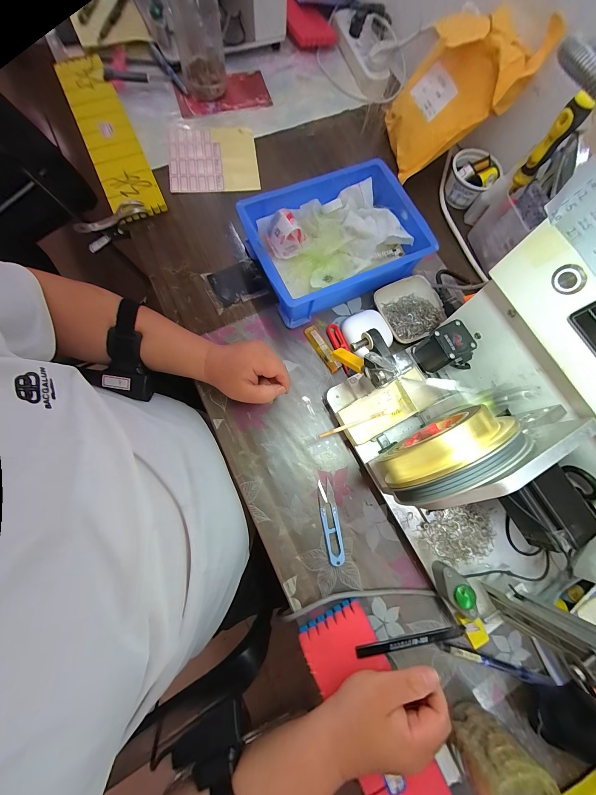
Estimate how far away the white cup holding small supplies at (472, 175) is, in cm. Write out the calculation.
Edges: (446, 203), (494, 156)
True span parallel to the image plane ≈ 11.4 cm
Span in the image = √((494 − 446)² + (203 − 156)²) = 67 px
Focal length ≈ 290 px
Depth = focal length × true span ÷ span in the image = 290 × 11.4 ÷ 67 = 49.3 cm
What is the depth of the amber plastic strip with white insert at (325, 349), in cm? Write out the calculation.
Edges: (307, 327), (338, 370)
True span parallel to the image plane ≈ 7.9 cm
Span in the image = √((338 − 307)² + (370 − 327)²) = 53 px
Depth = focal length × true span ÷ span in the image = 290 × 7.9 ÷ 53 = 43.2 cm
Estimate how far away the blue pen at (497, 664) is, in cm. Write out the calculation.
Edges: (440, 644), (553, 685)
True span parallel to the image plane ≈ 14.4 cm
Span in the image = √((553 − 440)² + (685 − 644)²) = 120 px
Depth = focal length × true span ÷ span in the image = 290 × 14.4 ÷ 120 = 34.8 cm
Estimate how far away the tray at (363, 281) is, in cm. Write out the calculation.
Edges: (260, 266), (410, 197)
True span parallel to the image plane ≈ 25.2 cm
Span in the image = √((410 − 260)² + (266 − 197)²) = 165 px
Depth = focal length × true span ÷ span in the image = 290 × 25.2 ÷ 165 = 44.3 cm
